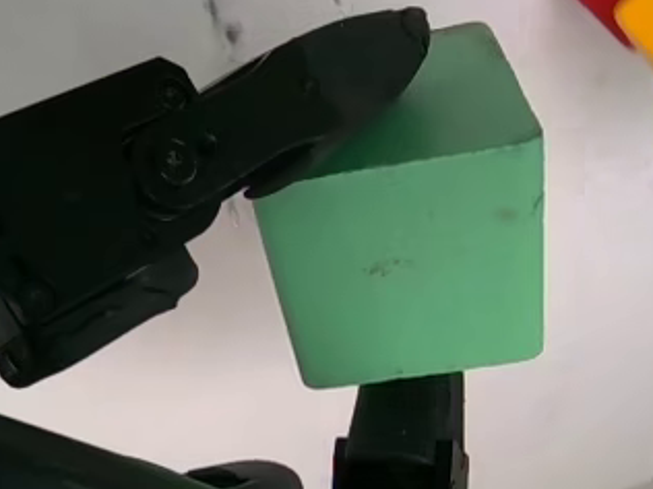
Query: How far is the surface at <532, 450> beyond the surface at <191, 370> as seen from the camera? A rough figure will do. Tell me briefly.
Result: My estimate is 205 mm.
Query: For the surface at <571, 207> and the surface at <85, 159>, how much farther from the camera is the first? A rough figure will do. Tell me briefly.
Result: Depth difference is 297 mm.
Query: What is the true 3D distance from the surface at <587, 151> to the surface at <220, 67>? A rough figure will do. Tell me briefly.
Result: Best guess: 173 mm.
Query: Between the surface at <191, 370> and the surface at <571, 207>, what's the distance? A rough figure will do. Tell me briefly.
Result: Around 192 mm, point to point.
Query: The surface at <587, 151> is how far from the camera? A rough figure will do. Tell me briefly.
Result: The surface at <587, 151> sits about 357 mm away.
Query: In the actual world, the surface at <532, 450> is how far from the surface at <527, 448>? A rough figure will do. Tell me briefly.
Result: Approximately 7 mm.
